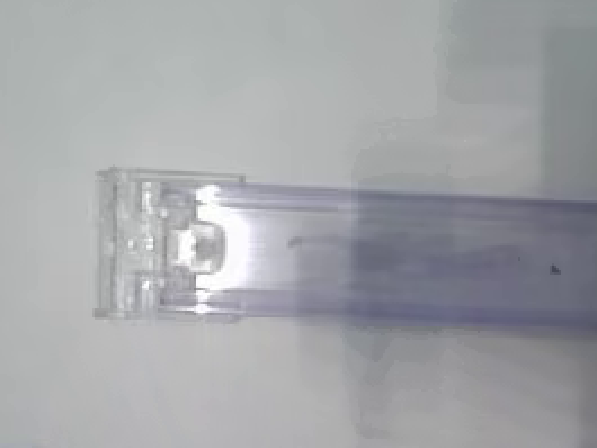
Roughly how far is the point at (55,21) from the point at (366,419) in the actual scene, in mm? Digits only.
133
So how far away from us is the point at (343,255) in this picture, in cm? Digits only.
28.9
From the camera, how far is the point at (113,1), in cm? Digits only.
28.9
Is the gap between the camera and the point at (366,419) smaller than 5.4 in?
No
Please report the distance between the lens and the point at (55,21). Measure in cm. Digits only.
29.1
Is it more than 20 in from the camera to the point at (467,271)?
No
